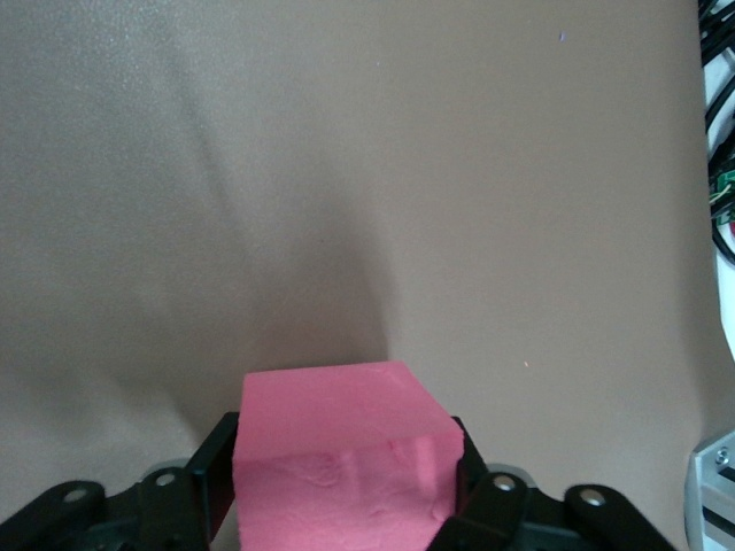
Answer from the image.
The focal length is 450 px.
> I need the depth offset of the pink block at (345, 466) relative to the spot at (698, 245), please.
-13.3 cm
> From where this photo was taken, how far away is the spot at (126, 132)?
13.8 cm
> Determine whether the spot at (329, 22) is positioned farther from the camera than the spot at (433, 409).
yes
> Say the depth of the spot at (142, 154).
14.0 cm
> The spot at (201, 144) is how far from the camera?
14.6 cm
